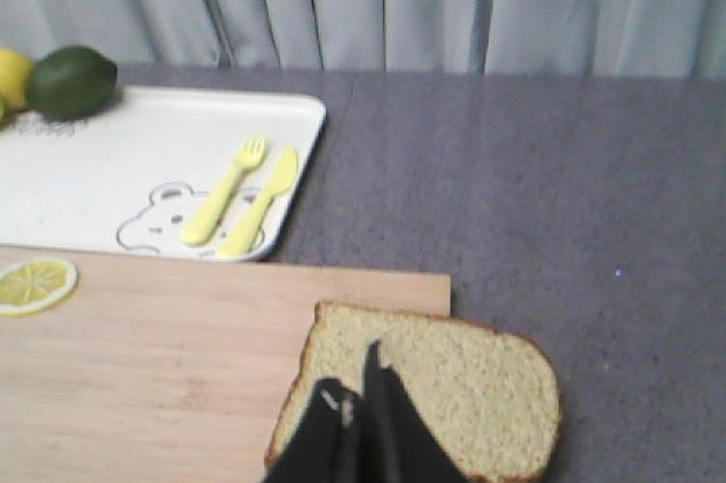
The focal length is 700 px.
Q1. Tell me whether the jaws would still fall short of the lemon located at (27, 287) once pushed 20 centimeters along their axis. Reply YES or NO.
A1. YES

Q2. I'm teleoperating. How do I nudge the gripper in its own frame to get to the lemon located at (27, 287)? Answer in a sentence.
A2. In the end effector's own frame, reaching the lemon located at (27, 287) takes a move of 22 centimeters left, 13 centimeters down and 33 centimeters forward.

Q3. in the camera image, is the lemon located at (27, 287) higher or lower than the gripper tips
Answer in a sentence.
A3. In the camera image, the lemon located at (27, 287) appears higher than the gripper tips.

